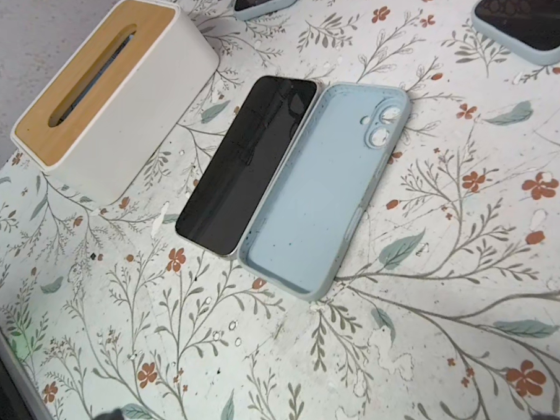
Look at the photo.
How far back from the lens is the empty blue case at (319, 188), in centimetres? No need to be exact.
Around 29 cm.

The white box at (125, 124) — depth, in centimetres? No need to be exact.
Around 39 cm.

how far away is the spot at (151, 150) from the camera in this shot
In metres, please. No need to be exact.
Around 0.41 m.

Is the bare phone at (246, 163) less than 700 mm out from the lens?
Yes.

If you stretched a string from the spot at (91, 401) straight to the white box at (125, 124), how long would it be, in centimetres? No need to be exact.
Around 21 cm.

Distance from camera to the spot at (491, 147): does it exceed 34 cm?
No.

